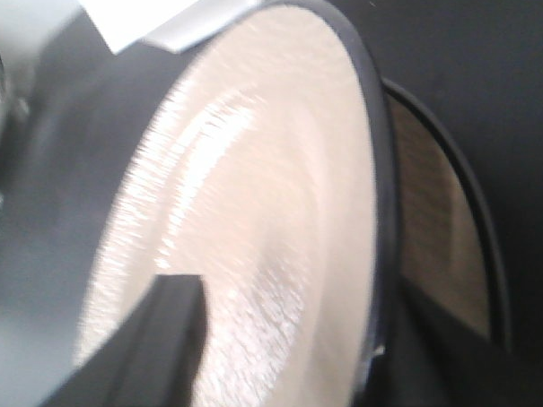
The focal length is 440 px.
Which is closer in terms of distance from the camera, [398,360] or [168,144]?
[398,360]

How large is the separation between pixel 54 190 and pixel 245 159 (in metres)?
0.452

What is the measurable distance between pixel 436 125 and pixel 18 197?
2.246 ft

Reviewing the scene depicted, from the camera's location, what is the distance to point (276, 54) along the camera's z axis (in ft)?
0.583

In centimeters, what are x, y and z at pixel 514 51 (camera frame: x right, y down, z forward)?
(10.7, -6.7, 19.3)

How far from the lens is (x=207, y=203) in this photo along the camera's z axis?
0.738 feet

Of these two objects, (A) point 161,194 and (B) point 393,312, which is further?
(A) point 161,194

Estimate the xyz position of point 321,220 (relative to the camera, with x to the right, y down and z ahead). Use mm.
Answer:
(17, 6, 148)

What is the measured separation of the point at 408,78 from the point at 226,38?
9.6 centimetres

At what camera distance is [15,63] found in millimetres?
872

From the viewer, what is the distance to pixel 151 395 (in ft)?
0.223

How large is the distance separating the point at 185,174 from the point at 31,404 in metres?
0.318

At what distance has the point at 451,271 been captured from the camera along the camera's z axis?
136mm

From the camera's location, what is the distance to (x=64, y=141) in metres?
0.609

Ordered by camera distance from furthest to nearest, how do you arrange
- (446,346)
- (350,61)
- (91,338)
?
1. (91,338)
2. (350,61)
3. (446,346)

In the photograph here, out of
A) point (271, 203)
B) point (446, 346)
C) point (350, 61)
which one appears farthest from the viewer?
point (271, 203)

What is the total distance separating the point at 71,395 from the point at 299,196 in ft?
0.368

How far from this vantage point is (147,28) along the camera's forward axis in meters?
0.359

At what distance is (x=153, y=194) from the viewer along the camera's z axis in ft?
0.838

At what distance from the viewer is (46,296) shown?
0.479 m

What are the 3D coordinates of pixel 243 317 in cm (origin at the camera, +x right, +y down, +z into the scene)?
(-1.1, 4.5, 17.7)

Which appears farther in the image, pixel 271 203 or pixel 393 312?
pixel 271 203

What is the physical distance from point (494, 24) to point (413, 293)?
0.167 m
